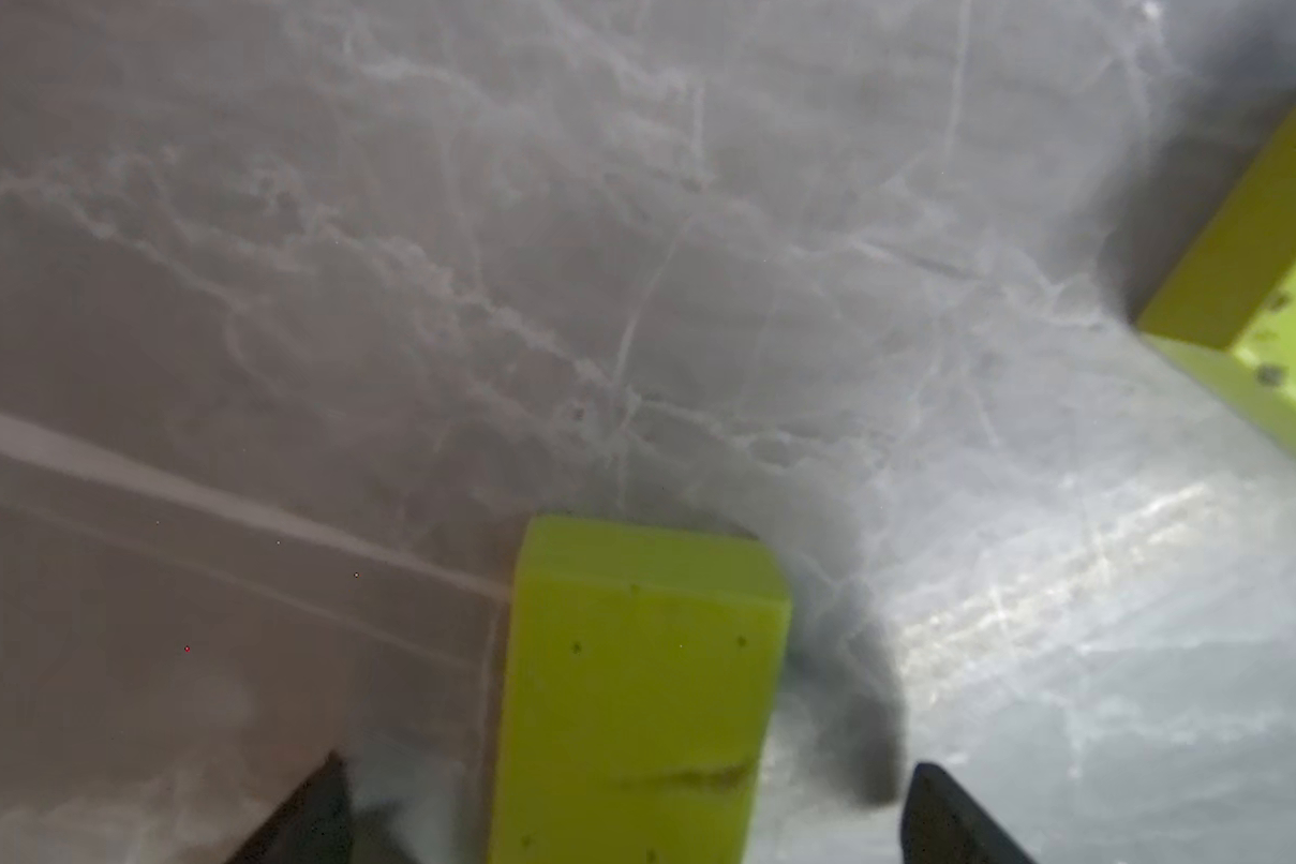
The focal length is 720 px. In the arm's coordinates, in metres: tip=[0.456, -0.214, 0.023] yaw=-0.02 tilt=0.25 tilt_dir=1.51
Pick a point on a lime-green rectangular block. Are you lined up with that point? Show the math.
Lime-green rectangular block: pixel (636, 658)
Where the gripper would land: (632, 806)
Error right in the picture ≈ -0.001 m
Error up in the picture ≈ 0.027 m
Picture right, in the arm's axes = (cos(yaw), sin(yaw)) = (cos(-0.02), sin(-0.02)) = (1.000, -0.020)
Picture up, in the arm's axes = (-sin(yaw), cos(yaw)) = (0.020, 1.000)
Move = error right · picture right + error up · picture up = -0.001 · (1.000, -0.020) + 0.027 · (0.020, 1.000) = (0.000, 0.027) m
Target = tip + move = (0.456, -0.214) + (0.000, 0.027) = (0.456, -0.187) m
Length of the move = √(0.000² + 0.027²) = 0.027 m
Lined up (within 0.02 m)? 0.027 ≥ 0.02, so no
